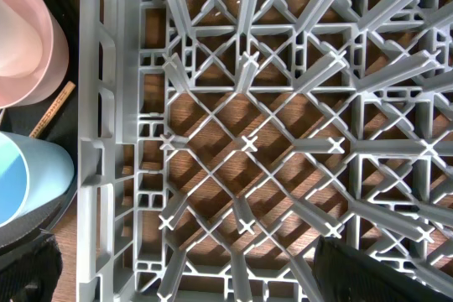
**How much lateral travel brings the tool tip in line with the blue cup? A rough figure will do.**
18 centimetres left.

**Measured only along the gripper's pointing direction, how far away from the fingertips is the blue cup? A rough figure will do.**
15 centimetres.

